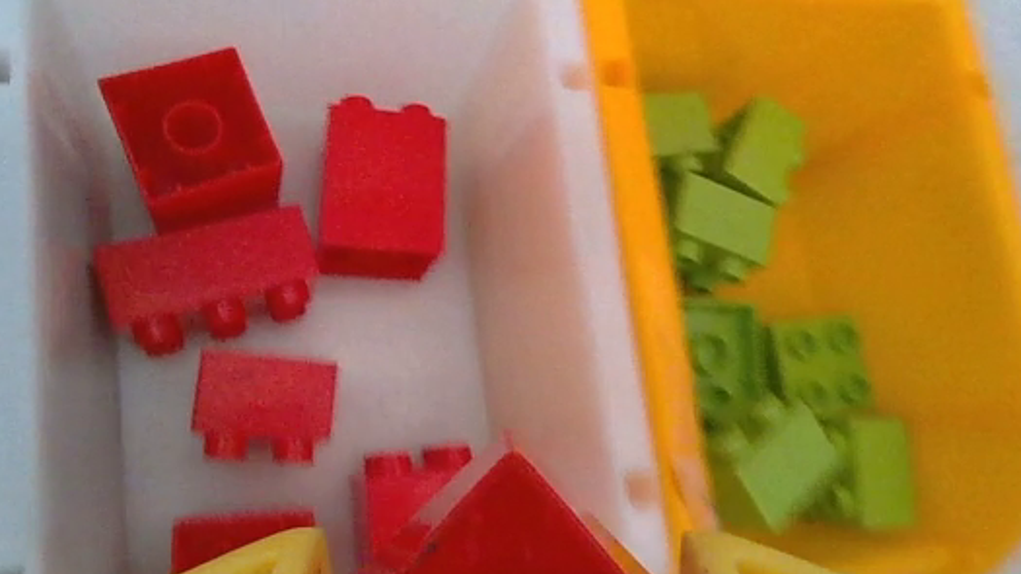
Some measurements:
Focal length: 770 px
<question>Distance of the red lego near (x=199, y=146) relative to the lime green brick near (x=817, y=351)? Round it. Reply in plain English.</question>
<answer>Between the lime green brick near (x=817, y=351) and the red lego near (x=199, y=146), the distance is 19 cm.</answer>
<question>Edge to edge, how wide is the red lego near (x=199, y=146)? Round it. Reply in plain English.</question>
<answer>Measured across, the red lego near (x=199, y=146) comes to 3 cm.</answer>
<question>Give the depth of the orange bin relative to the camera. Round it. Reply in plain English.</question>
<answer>The orange bin has a depth from the camera of 23 cm.</answer>
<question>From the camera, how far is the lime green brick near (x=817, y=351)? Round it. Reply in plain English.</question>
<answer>The distance between the lens and the lime green brick near (x=817, y=351) is 24 cm.</answer>
